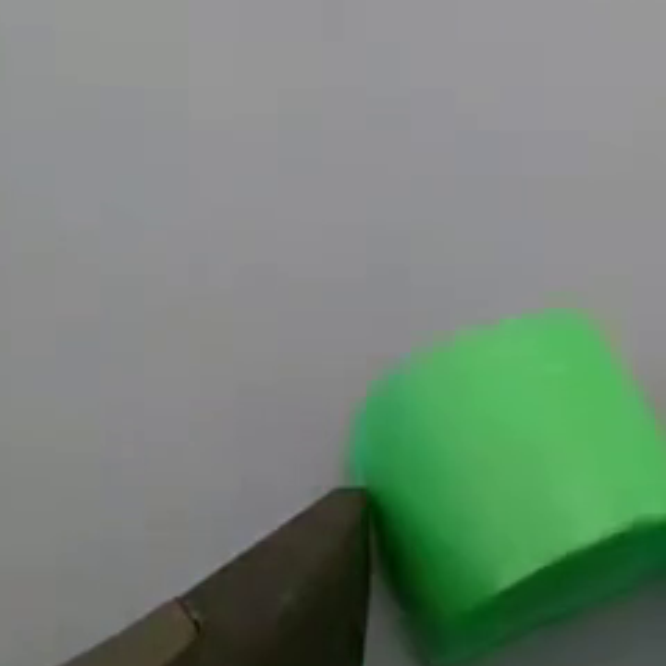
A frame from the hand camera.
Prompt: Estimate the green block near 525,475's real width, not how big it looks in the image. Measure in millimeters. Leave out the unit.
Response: 33

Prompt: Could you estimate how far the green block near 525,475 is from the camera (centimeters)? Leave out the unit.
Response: 9.3

